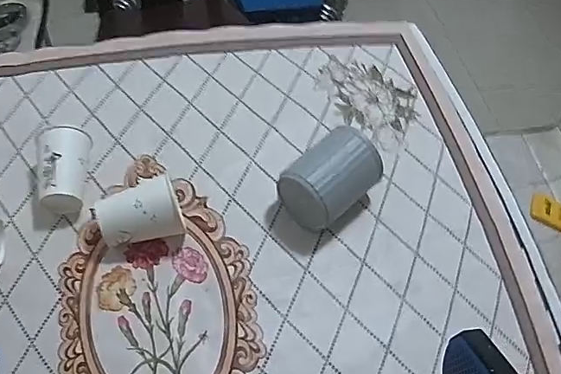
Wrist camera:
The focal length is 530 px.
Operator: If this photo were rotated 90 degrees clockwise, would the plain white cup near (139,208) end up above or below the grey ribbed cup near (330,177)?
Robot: above
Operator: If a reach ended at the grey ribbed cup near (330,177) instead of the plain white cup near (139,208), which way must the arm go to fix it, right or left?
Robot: left
